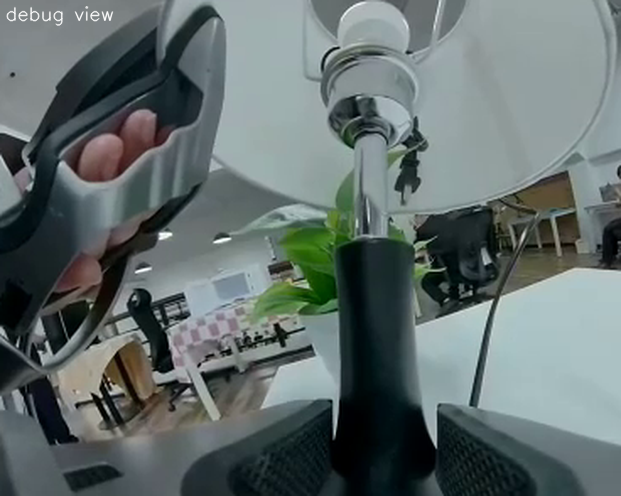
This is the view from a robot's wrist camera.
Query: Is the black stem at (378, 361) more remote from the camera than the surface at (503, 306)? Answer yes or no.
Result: No
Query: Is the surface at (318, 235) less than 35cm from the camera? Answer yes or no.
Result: Yes
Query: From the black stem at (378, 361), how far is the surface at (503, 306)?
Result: 37.7cm
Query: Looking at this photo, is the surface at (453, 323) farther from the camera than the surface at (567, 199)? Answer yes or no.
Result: No
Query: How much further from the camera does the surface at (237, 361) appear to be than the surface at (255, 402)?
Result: 78.8cm
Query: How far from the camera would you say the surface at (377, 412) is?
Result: 8.4cm
